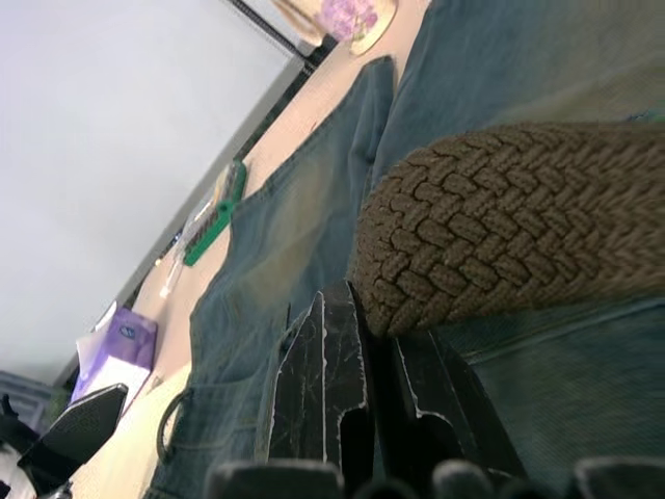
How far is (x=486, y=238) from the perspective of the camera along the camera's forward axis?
66 mm

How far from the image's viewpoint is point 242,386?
0.288m

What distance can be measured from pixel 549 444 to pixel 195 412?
10.50 inches

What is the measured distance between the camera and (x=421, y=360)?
0.216 ft

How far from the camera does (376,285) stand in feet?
0.230

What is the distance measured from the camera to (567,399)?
11.6 cm

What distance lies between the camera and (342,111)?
0.377m

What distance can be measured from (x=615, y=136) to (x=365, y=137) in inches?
9.08

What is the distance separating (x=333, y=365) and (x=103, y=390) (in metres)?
0.221

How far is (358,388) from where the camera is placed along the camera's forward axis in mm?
60

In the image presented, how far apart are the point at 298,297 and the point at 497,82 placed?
0.180 m

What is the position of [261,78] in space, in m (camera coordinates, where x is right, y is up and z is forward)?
(-0.131, 0.303, 0.728)

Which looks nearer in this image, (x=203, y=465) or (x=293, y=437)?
(x=293, y=437)

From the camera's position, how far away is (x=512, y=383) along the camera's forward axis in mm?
130

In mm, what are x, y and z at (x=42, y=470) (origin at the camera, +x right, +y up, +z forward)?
(-159, -121, 219)

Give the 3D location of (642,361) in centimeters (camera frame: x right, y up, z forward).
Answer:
(8.0, -2.9, 10.5)

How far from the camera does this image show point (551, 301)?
0.214 ft

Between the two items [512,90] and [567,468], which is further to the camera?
[512,90]

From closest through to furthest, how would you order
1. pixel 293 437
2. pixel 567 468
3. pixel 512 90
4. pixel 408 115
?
pixel 293 437 → pixel 567 468 → pixel 512 90 → pixel 408 115

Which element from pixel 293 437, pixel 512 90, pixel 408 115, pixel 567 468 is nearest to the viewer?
pixel 293 437

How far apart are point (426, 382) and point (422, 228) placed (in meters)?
0.025

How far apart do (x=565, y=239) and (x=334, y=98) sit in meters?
0.406
